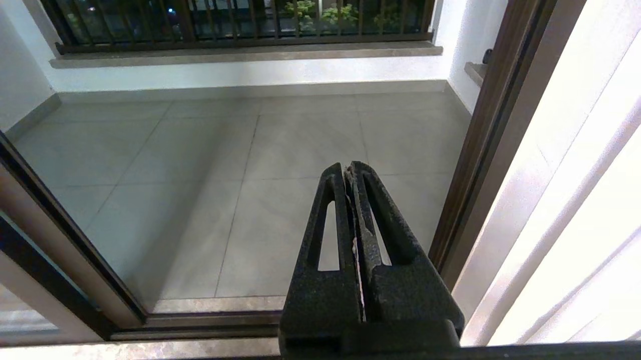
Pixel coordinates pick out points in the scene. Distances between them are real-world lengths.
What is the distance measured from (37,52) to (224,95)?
106.6cm

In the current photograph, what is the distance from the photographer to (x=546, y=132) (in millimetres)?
470

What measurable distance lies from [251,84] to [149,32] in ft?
2.314

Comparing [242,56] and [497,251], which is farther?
[242,56]

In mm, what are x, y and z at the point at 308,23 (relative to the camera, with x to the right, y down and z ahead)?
(-85, -991, 1979)

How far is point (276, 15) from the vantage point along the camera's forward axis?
6.398 feet

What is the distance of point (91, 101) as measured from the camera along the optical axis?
1.814m

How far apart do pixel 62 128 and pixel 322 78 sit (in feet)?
4.684

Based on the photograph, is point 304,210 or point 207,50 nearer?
point 304,210

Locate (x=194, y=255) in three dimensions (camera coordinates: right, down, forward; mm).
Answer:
(-446, 252, 1122)

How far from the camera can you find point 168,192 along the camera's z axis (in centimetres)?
132.7

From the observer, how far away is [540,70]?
43.6cm

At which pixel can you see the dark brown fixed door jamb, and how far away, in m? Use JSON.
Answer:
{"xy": [481, 150], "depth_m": 0.594}

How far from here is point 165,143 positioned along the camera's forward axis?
1.547 meters

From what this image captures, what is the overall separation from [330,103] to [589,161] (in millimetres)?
1358

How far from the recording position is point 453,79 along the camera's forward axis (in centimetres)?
191.1

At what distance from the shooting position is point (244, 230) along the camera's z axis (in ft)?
3.881

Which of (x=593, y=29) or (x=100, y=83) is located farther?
(x=100, y=83)
